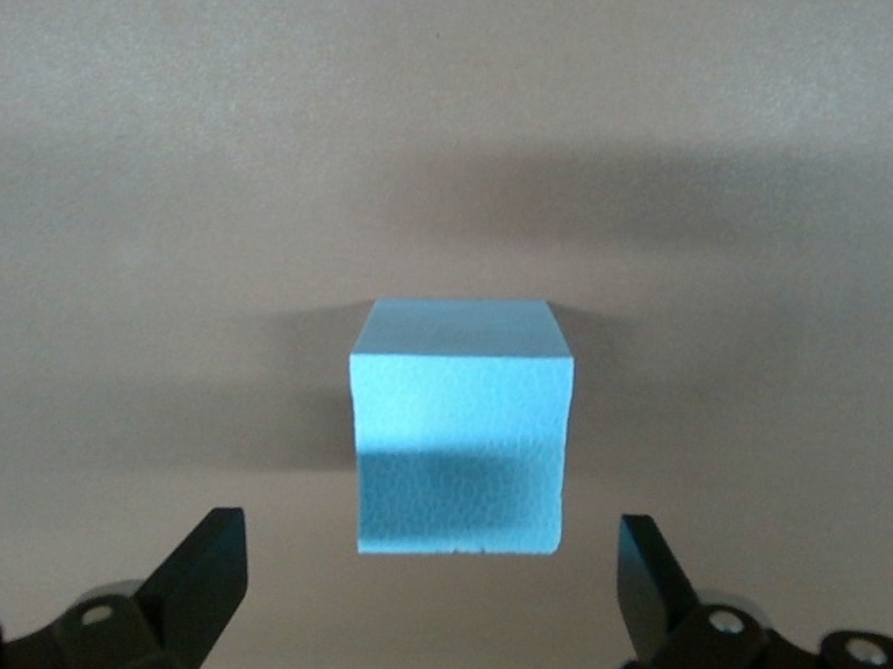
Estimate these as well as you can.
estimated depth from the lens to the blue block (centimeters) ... 16
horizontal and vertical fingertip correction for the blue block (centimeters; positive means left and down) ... -1, -4
